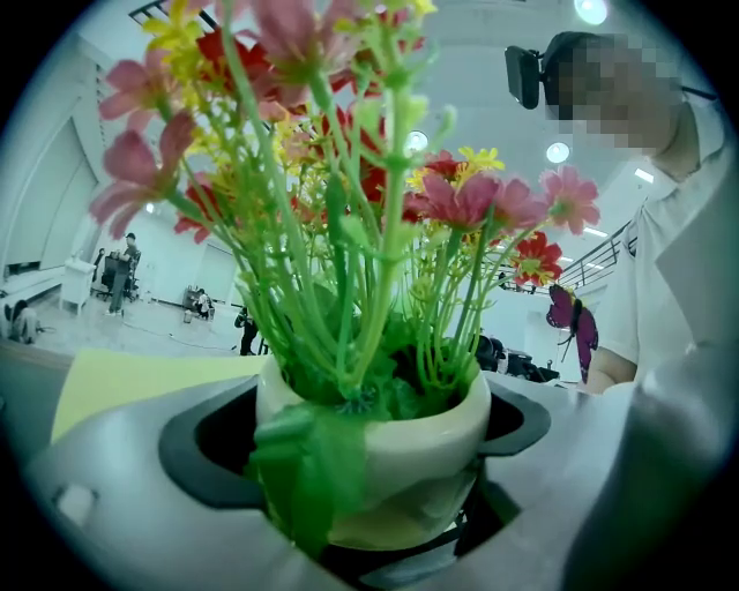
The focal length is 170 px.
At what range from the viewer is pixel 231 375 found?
542 millimetres

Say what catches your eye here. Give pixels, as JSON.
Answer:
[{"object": "drooping leaf", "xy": [306, 473]}, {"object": "purple butterfly ornament", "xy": [573, 326]}]
